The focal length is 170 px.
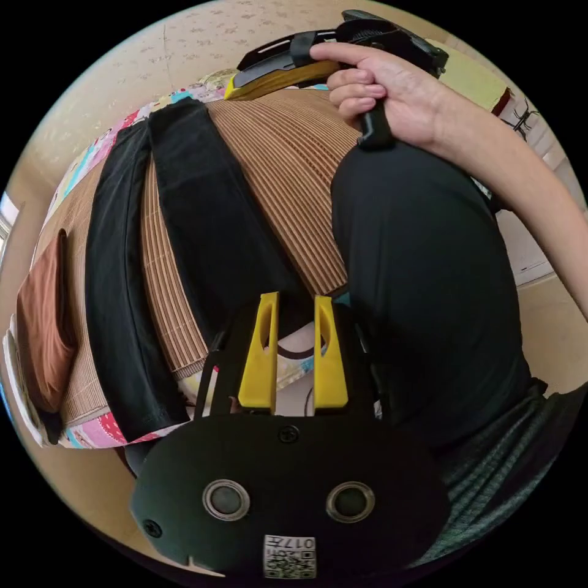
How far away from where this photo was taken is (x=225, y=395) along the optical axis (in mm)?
61

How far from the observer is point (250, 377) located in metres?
0.069

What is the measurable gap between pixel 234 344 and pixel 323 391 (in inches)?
1.92

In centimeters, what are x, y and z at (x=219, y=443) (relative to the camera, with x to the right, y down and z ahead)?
(-2.4, 4.6, 4.1)

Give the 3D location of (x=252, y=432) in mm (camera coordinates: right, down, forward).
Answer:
(-14, 42, 45)

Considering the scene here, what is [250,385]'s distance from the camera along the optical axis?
0.066 m

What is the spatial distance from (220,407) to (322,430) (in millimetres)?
40

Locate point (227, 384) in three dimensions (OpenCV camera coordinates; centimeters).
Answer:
(-2.9, 3.6, 6.5)

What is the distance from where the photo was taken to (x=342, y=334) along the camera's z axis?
0.299 ft

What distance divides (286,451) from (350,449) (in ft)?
0.064

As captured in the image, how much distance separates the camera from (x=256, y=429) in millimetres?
46

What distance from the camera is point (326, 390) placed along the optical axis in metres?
0.065

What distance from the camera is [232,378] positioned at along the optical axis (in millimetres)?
68

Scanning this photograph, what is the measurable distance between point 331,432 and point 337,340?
0.160ft

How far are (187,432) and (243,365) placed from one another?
1.50 inches

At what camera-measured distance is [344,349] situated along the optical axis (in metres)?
0.083

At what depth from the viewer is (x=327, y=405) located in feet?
0.197
